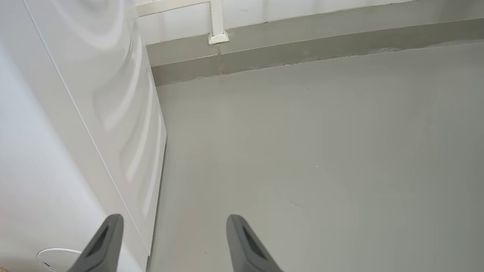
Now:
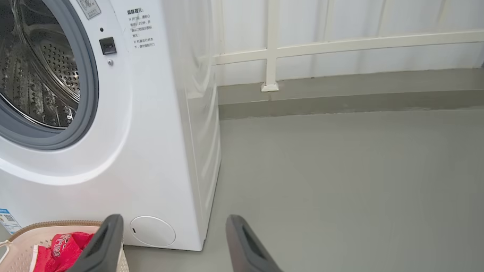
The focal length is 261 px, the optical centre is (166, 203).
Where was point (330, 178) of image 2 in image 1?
[298, 148]
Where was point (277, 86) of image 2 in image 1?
[226, 36]
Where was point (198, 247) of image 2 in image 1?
[137, 271]
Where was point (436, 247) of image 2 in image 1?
[437, 230]
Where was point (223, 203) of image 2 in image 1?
[174, 196]
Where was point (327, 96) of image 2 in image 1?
[284, 44]
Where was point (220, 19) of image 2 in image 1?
out of view
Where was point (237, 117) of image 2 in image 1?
[181, 79]
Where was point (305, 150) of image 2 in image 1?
[265, 114]
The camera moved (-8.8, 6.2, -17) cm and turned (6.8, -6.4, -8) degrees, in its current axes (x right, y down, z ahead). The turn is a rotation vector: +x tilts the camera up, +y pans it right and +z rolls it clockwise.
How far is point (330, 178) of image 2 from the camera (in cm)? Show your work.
Match in image 1: (298, 148)
Lens distortion: small
Without the rotation = (298, 148) rotated by (-6.8, 6.4, 8) degrees = (339, 199)
Shift in y = 199 - 178 = 21 px
Pixels from centre = 199 - 203 = -4 px
Depth = (focal length × move down - pixels from centre × move ahead) / shift = (261 × 6.2 - (-4) × (-17)) / 21 = (1618.2 - 68) / 21 = 1550.2 / 21 = 73.8 cm
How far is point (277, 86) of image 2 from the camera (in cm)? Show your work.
Match in image 1: (226, 36)
Lens distortion: small
Without the rotation = (226, 36) rotated by (-6.8, 6.4, 8) degrees = (273, 83)
Shift in x = 273 - 277 = -4 px, too small to triangulate
Depth ≈ 112.2 cm
